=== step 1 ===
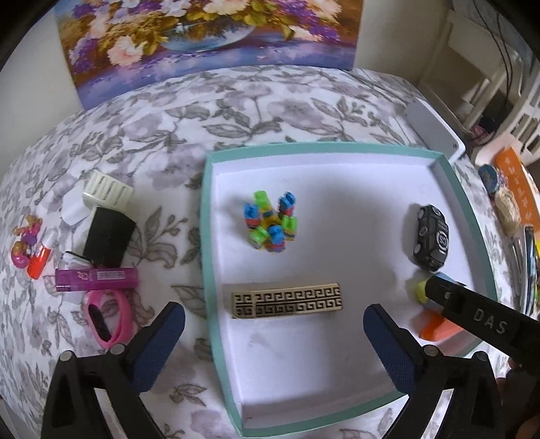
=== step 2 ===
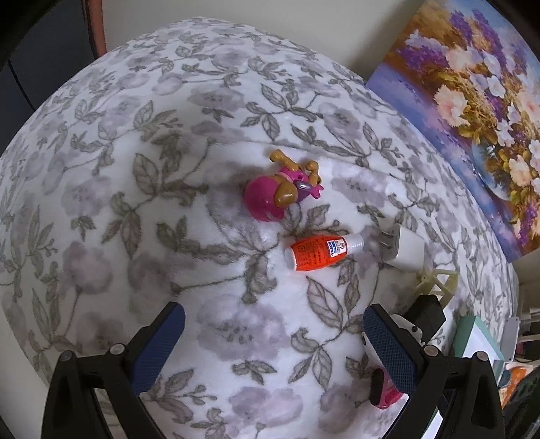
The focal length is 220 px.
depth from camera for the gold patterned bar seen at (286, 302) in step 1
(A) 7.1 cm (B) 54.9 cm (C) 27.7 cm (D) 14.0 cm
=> (D)
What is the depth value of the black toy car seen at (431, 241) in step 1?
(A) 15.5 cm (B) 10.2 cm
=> (A)
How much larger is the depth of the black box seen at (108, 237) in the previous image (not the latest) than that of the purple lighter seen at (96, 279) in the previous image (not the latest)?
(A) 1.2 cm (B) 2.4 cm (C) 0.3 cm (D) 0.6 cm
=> (B)
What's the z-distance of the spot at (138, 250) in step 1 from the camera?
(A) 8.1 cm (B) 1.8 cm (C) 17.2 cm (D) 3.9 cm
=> (C)
